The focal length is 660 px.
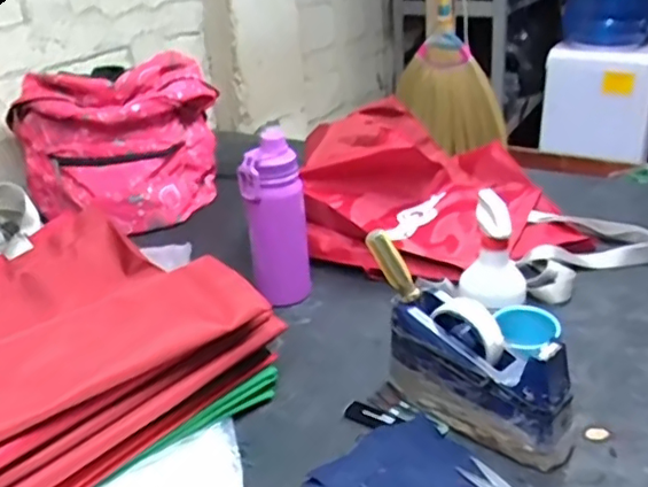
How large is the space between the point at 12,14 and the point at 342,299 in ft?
2.70

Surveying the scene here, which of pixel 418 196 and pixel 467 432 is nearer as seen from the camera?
pixel 467 432

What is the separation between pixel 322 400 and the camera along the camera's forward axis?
29.39 inches

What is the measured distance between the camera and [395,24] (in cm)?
233.4

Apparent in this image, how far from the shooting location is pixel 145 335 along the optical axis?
0.65 metres

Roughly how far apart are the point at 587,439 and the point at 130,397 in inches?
17.91

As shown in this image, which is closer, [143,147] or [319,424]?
[319,424]

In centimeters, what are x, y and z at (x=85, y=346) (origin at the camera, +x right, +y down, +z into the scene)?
(-22.3, 9.6, 62.6)

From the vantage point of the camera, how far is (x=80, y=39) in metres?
1.34

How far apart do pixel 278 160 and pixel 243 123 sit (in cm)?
91.5

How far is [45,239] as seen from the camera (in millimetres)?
850

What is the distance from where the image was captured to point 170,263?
976mm

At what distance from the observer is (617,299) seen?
87.6 centimetres

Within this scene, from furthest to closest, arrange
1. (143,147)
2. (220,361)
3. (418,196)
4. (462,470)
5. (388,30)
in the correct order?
(388,30) → (418,196) → (143,147) → (220,361) → (462,470)

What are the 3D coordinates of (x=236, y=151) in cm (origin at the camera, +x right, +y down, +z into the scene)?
(-23.1, -24.6, 175.9)

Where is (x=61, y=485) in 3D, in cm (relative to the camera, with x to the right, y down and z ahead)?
(-23.3, 21.5, 59.7)

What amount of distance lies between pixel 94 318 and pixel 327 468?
26.9 cm

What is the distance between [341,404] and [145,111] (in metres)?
0.61

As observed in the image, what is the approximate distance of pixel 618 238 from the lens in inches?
40.00

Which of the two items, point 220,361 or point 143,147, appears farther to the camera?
point 143,147

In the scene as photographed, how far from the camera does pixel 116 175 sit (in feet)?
3.61

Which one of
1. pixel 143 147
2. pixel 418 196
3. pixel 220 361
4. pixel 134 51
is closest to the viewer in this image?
pixel 220 361

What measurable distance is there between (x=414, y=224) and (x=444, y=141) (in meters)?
1.11
